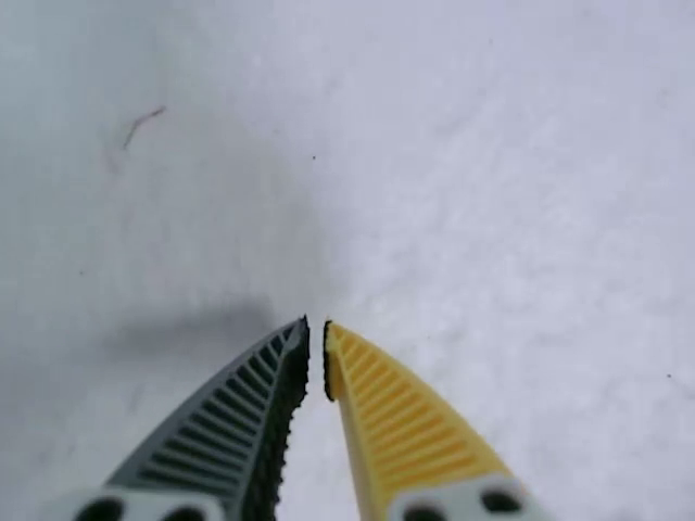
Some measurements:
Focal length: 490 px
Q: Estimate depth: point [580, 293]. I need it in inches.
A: Somewhere near 6.3 in.
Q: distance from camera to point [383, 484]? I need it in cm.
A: Somewhere near 8.1 cm.
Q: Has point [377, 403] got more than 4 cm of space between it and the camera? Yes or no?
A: yes
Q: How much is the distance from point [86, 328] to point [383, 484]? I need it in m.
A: My estimate is 0.090 m.
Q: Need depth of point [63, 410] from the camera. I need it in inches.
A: Its depth is about 4.9 in.
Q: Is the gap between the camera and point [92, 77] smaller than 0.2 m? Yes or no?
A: yes
